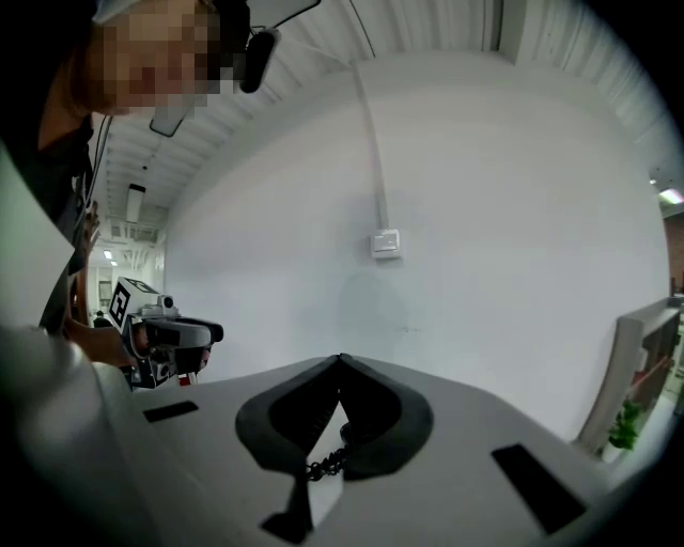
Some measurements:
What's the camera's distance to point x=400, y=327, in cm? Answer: 45.8 centimeters
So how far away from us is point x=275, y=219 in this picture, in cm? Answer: 69.6 centimeters
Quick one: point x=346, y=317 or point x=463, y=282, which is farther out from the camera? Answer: Point x=346, y=317
